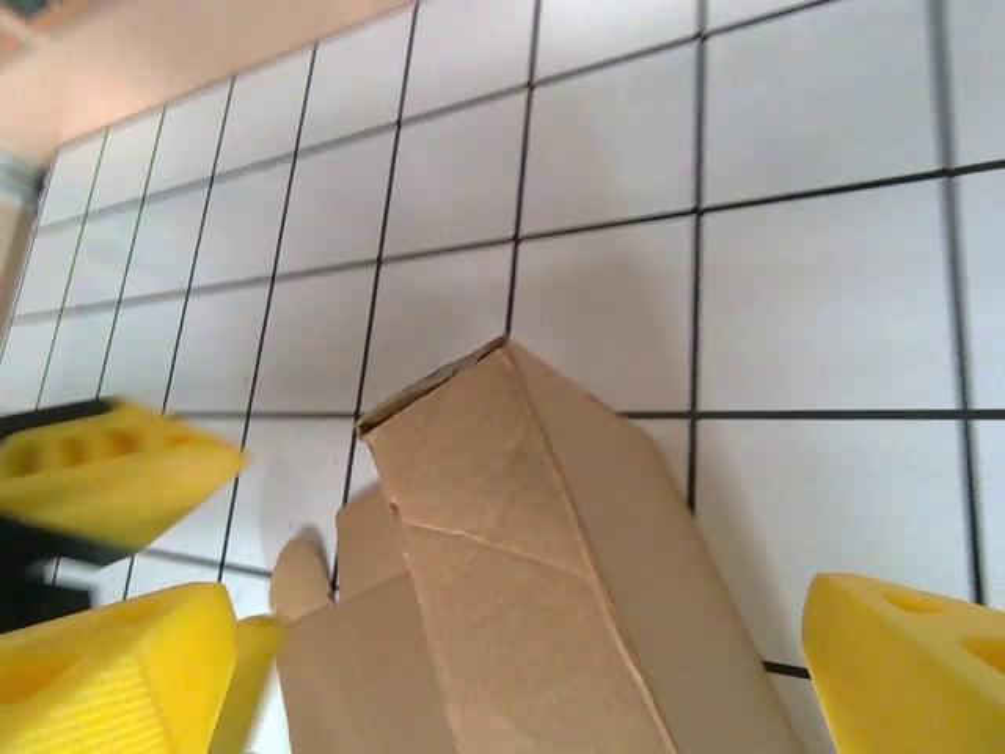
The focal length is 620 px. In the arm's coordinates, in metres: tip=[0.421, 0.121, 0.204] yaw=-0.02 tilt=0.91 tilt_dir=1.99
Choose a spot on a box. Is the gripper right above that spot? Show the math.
Box: pixel (518, 583)
Spot straight below the gripper: (615, 607)
Offset right in the image ≈ -0.021 m
Offset up in the image ≈ 0.005 m
Image right, in the arm's axes = (cos(yaw), sin(yaw)) = (cos(-0.02), sin(-0.02)) = (1.000, -0.020)
Image up, in the arm's axes = (-sin(yaw), cos(yaw)) = (0.020, 1.000)
Move = offset right × image right + offset up × image up = -0.021 × (1.000, -0.020) + 0.005 × (0.020, 1.000) = (-0.021, 0.005) m
Target = tip + move = (0.421, 0.121) + (-0.021, 0.005) = (0.400, 0.126) m
Distance to move = √((-0.021)² + 0.005²) = 0.022 m
Lined up (within 0.02 m)? 0.022 ≥ 0.02, so no
